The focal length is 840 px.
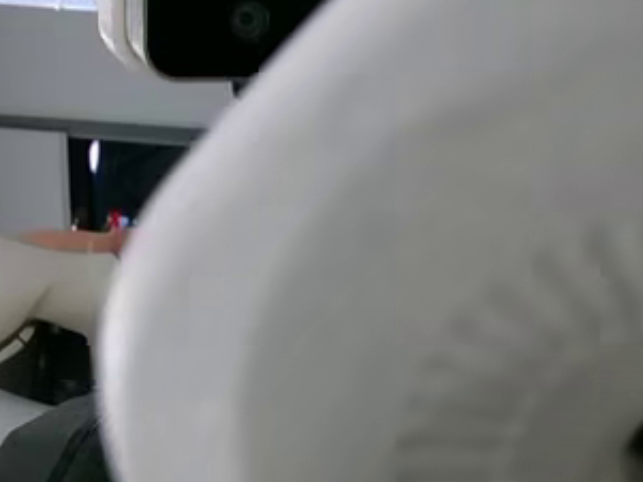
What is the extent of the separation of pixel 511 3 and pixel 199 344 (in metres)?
0.029

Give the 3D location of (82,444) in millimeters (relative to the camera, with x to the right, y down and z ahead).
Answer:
(-22, 19, 78)

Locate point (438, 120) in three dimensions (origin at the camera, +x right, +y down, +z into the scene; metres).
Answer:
(0.008, -0.008, 0.054)

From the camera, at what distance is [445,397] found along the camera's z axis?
5.3cm

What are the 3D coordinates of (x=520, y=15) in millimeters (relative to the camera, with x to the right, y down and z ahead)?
(12, -14, 52)

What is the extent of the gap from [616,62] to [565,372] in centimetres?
2.0

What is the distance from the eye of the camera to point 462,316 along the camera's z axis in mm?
53

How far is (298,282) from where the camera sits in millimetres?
51

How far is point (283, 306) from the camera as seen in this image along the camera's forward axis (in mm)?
51

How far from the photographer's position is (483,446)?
0.054 meters

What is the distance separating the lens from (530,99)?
0.053 m

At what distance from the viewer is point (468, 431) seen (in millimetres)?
54

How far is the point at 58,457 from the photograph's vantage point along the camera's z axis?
0.076m

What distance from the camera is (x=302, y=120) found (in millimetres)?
54

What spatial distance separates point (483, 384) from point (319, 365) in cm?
1.1

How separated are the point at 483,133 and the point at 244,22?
0.120m

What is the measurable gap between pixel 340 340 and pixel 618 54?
0.025 metres

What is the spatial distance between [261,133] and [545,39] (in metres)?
0.019
